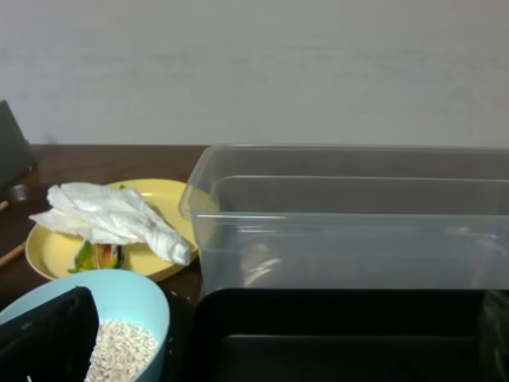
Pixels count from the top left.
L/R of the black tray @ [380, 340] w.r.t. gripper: right
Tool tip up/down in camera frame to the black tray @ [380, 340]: down
